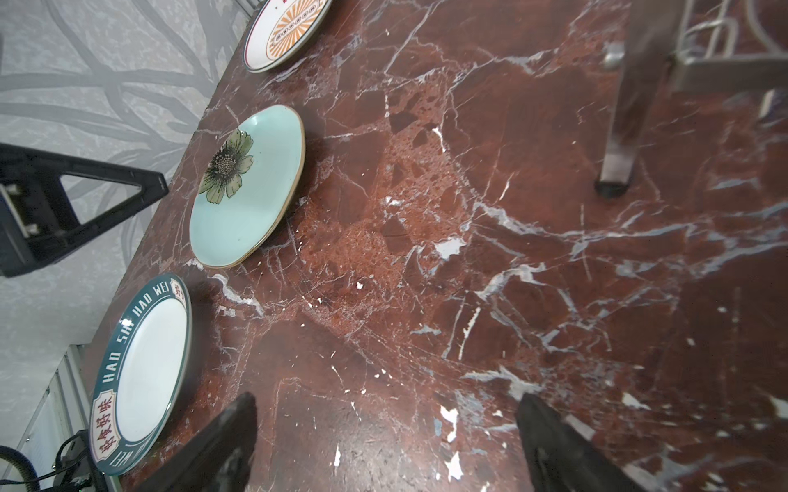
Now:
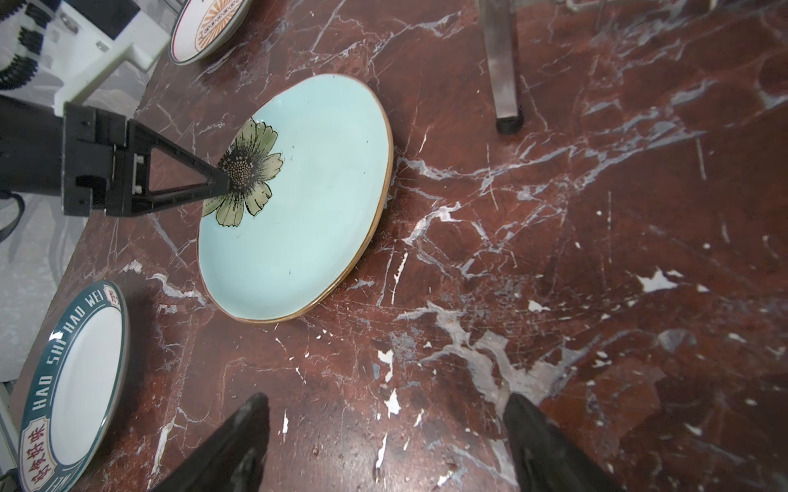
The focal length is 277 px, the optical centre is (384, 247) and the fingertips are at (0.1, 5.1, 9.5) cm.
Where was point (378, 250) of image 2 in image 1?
[447, 298]
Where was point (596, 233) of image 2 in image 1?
[717, 332]
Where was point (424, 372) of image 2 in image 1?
[492, 443]
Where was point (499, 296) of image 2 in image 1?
[586, 379]
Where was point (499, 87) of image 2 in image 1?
[613, 145]
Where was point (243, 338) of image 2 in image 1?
[299, 358]
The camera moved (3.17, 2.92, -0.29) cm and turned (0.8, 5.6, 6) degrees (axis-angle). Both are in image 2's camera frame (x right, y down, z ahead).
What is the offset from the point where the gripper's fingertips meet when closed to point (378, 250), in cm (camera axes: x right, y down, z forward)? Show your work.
In image 1: (447, 298)
Lens distortion: small
With the camera's turn undone = (447, 298) rotated by (-0.8, -5.6, -6) degrees = (424, 296)
Shift in x = 424 - 378 = 46 px
Pixels from centre = 424 - 384 = 40 px
Depth = (focal length * move right - pixels from centre * move ahead) / shift = (277 * 3.17 - 40 * (-0.29)) / 46 = (878.09 - (-11.6)) / 46 = 889.69 / 46 = 19.3 cm
Right of the camera = (x - centre x) * depth / focal length = (378 - 384) * 19.3 / 277 = -0.4 cm
Down from the camera = (y - centre y) * depth / focal length = (250 - 247) * 19.3 / 277 = 0.2 cm
Offset = (right, down, depth) - fingertips = (-0.4, 0.2, 19.3) - (0.1, 5.1, 9.5) = (-0.5, -4.9, 9.8) cm
Between the fingers? no
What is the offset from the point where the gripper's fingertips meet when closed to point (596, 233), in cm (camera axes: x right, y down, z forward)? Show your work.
In image 1: (717, 332)
Lens distortion: small
With the camera's turn undone = (717, 332) rotated by (-0.8, -5.6, -6) degrees = (665, 297)
Shift in x = 665 - 596 = 69 px
Pixels from centre = 665 - 384 = 281 px
Depth = (focal length * move right - pixels from centre * move ahead) / shift = (277 * 3.17 - 281 * (-0.29)) / 69 = (878.09 - (-81.49)) / 69 = 959.58 / 69 = 13.9 cm
Right of the camera = (x - centre x) * depth / focal length = (596 - 384) * 13.9 / 277 = 10.6 cm
Down from the camera = (y - centre y) * depth / focal length = (233 - 247) * 13.9 / 277 = -0.7 cm
Offset = (right, down, depth) - fingertips = (10.6, -0.7, 13.9) - (0.1, 5.1, 9.5) = (10.5, -5.8, 4.4) cm
Between the fingers? no
